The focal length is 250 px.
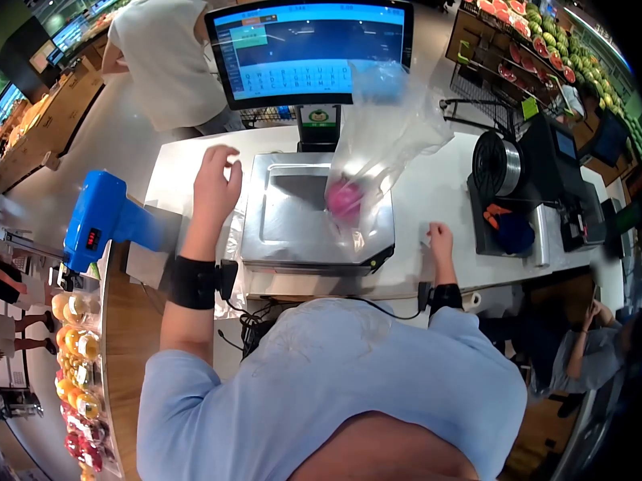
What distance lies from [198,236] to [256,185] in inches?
12.19

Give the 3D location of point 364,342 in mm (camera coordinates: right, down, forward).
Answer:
(58, 131, 296)

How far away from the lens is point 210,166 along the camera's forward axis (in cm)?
34.2

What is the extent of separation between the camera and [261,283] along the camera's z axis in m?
0.68

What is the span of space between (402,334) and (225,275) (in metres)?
0.30

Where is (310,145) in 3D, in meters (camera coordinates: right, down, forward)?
(-0.027, -0.302, 0.746)

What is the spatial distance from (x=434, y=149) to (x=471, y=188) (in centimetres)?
54.3

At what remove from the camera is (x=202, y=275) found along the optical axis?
13.82 inches

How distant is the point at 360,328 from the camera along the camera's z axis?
0.33 metres

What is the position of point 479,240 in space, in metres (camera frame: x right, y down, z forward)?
(0.510, 0.003, 0.674)

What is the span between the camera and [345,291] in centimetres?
67.3

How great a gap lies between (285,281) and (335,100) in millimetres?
488

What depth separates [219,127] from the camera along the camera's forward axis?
3.459 ft

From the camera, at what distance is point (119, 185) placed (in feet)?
1.41

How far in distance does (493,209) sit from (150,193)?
1222 millimetres

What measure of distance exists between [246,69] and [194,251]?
364 mm

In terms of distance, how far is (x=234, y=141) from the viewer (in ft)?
2.74

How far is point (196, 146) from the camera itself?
839mm
